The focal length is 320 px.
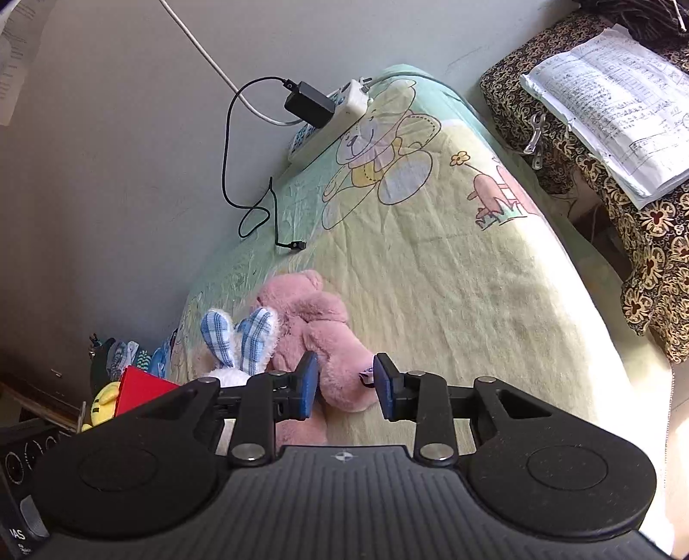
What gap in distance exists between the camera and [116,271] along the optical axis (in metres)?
0.779

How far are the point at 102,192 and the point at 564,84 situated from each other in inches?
36.26

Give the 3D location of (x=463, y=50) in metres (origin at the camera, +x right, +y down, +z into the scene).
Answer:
(0.211, -0.408, 0.438)

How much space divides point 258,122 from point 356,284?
1.411 ft

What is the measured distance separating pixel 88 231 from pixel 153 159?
0.339 meters

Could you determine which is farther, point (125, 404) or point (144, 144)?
point (144, 144)

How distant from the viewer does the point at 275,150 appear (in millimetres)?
579

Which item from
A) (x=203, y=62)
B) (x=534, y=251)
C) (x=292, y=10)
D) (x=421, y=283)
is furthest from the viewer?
(x=203, y=62)

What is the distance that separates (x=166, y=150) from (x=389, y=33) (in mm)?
482

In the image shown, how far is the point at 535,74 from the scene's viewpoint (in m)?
0.342

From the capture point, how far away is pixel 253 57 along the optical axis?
0.437 metres

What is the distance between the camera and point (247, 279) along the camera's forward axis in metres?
0.489

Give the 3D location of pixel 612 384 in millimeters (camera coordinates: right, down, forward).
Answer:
(119, 47, 101)

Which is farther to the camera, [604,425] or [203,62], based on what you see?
[203,62]

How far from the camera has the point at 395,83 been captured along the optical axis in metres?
0.394

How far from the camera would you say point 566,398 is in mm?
110

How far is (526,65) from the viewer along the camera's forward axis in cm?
38.9
